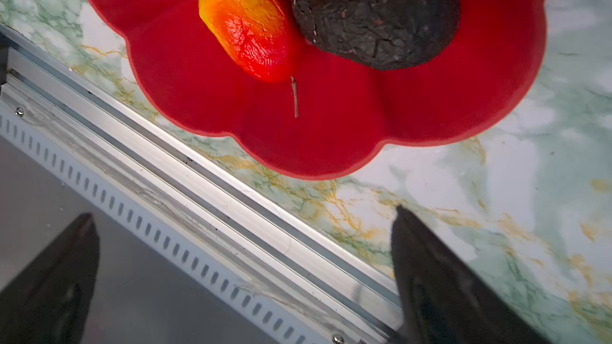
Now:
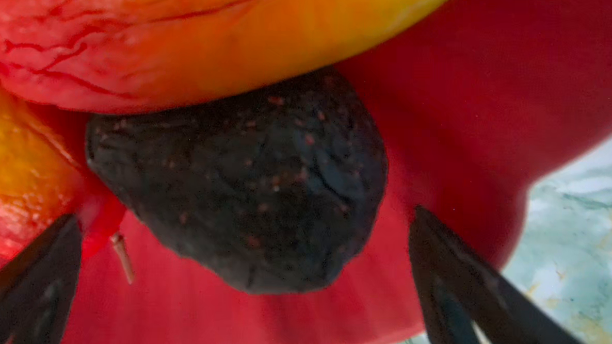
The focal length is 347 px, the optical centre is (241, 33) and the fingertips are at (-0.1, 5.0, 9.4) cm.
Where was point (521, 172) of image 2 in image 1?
out of view
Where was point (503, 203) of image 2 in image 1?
[529, 12]
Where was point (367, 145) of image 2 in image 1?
out of view
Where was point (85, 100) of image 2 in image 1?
out of view
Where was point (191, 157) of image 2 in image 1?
out of view
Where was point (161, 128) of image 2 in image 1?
out of view
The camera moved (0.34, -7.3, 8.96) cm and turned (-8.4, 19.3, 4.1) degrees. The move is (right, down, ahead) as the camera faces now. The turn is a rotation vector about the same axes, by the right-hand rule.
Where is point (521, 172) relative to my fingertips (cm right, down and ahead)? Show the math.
Same point in image 1: out of view, so can't triangulate
Depth ≈ 7.5 cm
Right of the camera ≈ 6.0 cm
Down from the camera ≈ 2.8 cm
From the fingertips = (right, down, depth) − fingertips = (6.0, 2.8, 7.5) − (-0.1, 5.0, 9.4) = (6.1, -2.2, -1.9) cm
Would the fingertips close on that exact spot? no
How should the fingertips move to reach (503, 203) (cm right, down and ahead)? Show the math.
Same point in image 1: (529, 12)
Lens distortion: small
Without the rotation = (529, 12) rotated by (8.4, -19.3, -4.1) degrees = (370, -45)
Shift in y = -45 − 203 = -248 px
Pixels from centre = -45 − 33 = -78 px
Depth = (focal length × move down − pixels from centre × move ahead) / shift = (347 × (-7.3) − (-78) × 8.96) / (-248) = (-2533.1 − (-698.88)) / (-248) = -1834.22 / (-248) = 7.4 cm
Right of the camera ≈ 5.5 cm
Down from the camera ≈ 3.4 cm
From the fingertips = (right, down, depth) − fingertips = (5.5, 3.4, 7.4) − (-0.1, 5.0, 9.4) = (5.6, -1.6, -2.0) cm
Would the fingertips close on that exact spot? no
